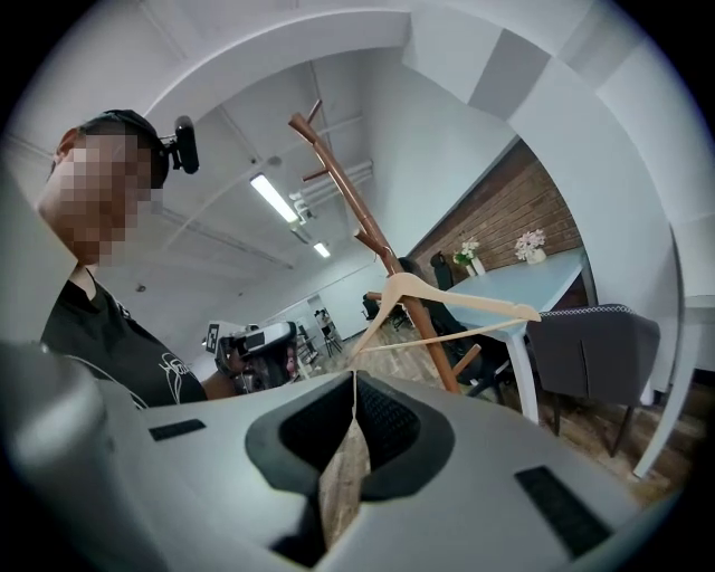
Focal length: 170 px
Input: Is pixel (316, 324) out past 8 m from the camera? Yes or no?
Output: No
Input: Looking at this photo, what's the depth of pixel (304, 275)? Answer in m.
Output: 5.46
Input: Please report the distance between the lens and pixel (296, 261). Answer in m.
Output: 5.51
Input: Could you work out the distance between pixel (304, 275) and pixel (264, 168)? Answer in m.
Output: 4.01
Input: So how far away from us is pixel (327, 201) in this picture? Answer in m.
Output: 3.18
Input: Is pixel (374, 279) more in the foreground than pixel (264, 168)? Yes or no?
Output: No
